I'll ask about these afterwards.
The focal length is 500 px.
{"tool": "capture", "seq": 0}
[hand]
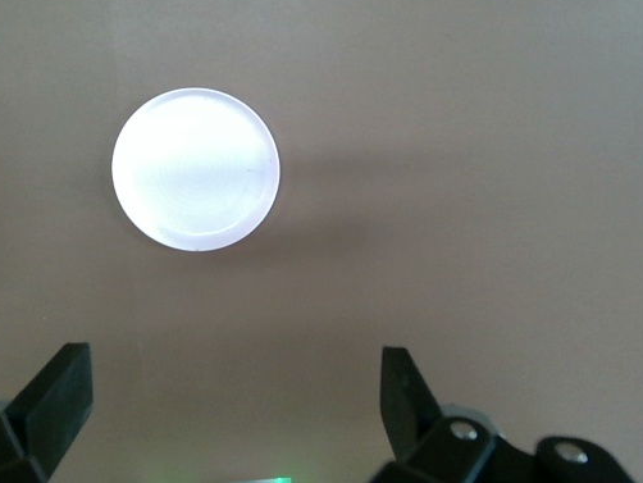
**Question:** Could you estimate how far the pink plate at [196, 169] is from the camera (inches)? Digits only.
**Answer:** 22.3

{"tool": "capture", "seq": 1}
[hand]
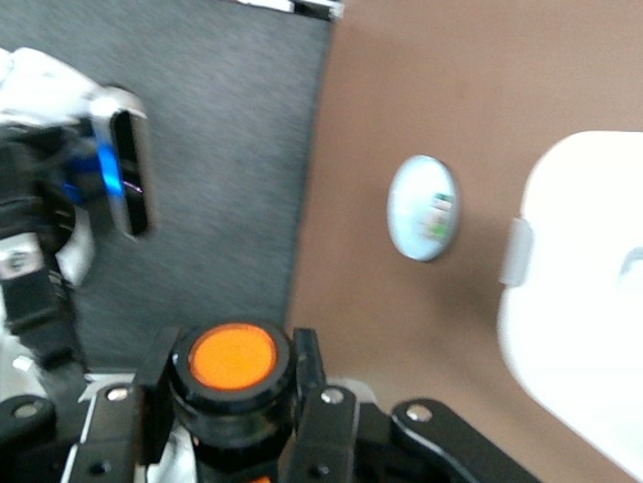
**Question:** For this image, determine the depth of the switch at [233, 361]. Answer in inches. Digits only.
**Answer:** 5.2

